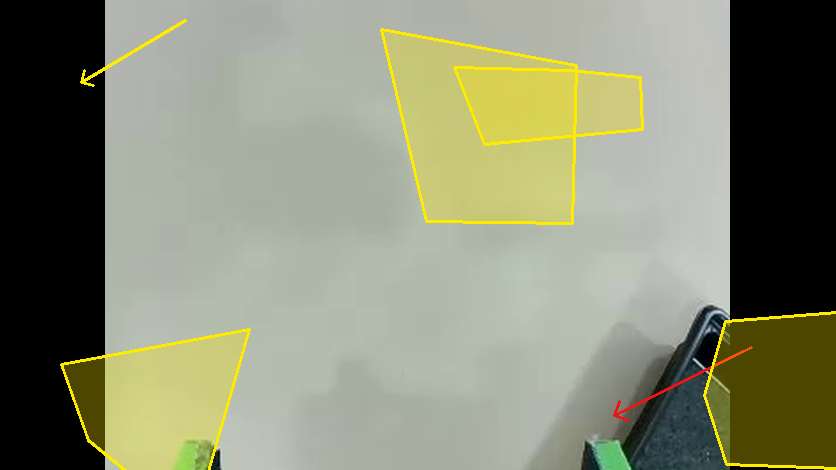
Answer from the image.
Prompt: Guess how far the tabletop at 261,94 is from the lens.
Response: 25.9 cm

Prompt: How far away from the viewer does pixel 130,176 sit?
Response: 24.1 cm

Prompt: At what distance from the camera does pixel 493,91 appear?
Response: 28.2 cm

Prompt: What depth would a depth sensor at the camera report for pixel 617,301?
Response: 27.6 cm

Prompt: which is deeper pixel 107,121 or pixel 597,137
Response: pixel 597,137

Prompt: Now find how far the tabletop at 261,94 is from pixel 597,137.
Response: 15.4 cm

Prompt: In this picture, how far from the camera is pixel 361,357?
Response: 24.8 cm

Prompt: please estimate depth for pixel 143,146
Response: 24.4 cm

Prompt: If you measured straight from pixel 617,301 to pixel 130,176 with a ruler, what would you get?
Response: 21.7 cm

